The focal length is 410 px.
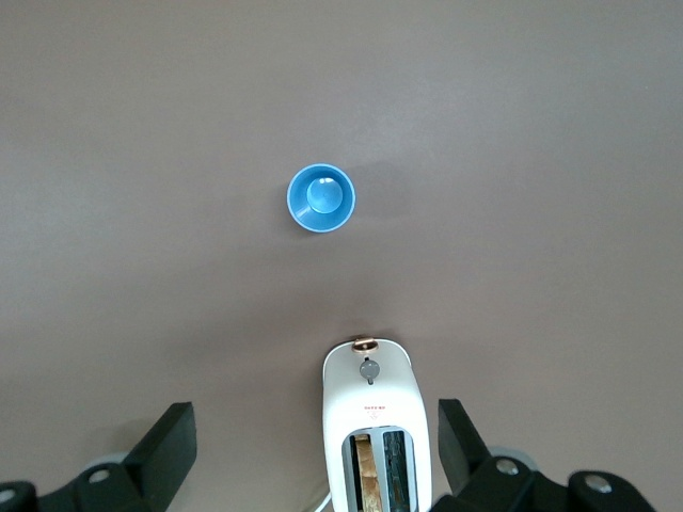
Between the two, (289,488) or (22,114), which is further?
(289,488)

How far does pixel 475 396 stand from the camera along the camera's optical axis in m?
0.66

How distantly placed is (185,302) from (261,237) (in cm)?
16.0

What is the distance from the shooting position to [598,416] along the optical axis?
667mm

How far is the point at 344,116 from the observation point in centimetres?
58.0

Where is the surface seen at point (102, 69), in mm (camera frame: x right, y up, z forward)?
(-336, 262, 570)

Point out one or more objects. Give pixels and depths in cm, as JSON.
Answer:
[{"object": "white toaster", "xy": [376, 427], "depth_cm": 50.4}]

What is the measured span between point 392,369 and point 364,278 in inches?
5.73

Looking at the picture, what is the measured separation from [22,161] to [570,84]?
78.8 cm

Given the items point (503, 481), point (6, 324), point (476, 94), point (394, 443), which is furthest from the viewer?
point (6, 324)

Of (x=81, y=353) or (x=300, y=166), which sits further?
(x=81, y=353)

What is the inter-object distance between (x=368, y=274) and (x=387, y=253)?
1.70 inches

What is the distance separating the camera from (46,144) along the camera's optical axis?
0.59 metres

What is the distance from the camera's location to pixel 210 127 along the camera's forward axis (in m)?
0.58

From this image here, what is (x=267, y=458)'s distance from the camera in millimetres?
691

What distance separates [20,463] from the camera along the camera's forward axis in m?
0.70

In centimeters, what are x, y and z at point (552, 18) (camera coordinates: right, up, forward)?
(27.9, 32.1, 54.8)

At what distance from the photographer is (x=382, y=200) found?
0.60 meters
